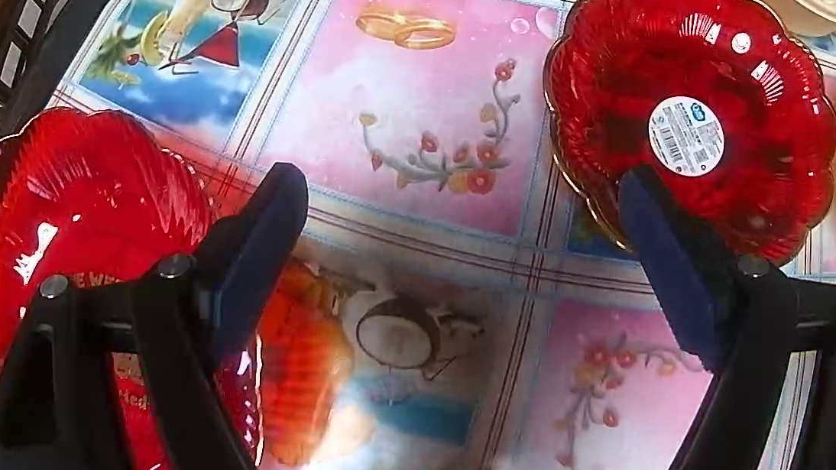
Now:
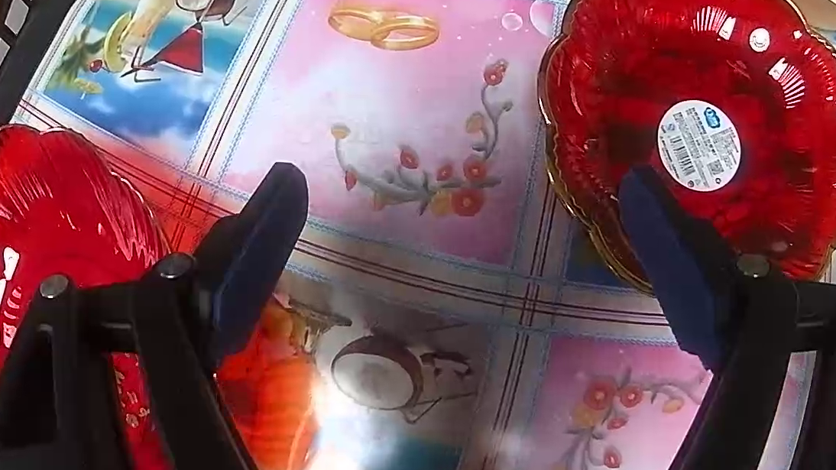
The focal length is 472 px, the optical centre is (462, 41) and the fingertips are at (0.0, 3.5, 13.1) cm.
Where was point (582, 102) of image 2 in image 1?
[582, 95]
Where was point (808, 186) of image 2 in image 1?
[786, 174]
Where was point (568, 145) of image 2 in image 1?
[569, 131]
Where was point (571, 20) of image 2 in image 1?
[571, 23]
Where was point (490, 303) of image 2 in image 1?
[501, 271]
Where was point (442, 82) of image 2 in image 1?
[458, 77]
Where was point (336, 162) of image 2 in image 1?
[364, 146]
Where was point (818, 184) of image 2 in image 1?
[795, 172]
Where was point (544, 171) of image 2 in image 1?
[549, 153]
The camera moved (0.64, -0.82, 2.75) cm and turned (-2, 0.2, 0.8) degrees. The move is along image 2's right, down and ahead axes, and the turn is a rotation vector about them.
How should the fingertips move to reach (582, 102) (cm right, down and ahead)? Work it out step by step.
Same point in image 1: (582, 95)
Lens distortion: small
Without the rotation = (582, 95) rotated by (2, -0.2, -0.8) degrees = (580, 77)
Shift in y = 77 - 102 = -25 px
Pixels from centre = 77 - 41 = 36 px
Depth = (focal length · move down - pixels from centre · move ahead) / shift = (472 · (-0.82) - 36 · 2.75) / (-25) = (-387.04 - 99) / (-25) = -486.04 / (-25) = 19.4 cm
Right of the camera ≈ 5.1 cm
Down from the camera ≈ 2.6 cm
Offset = (right, down, depth) - fingertips = (5.1, 2.6, 19.4) - (0.0, 3.5, 13.1) = (5.1, -0.9, 6.3) cm
Between the fingers? no
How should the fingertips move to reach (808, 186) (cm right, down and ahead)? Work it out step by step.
Same point in image 1: (786, 174)
Lens distortion: too large to triangulate
Depth by eye ≈ 16.7 cm
Right of the camera ≈ 16.0 cm
Down from the camera ≈ 6.7 cm
Offset = (right, down, depth) - fingertips = (16.0, 6.7, 16.7) - (0.0, 3.5, 13.1) = (16.0, 3.2, 3.6) cm
Between the fingers? no
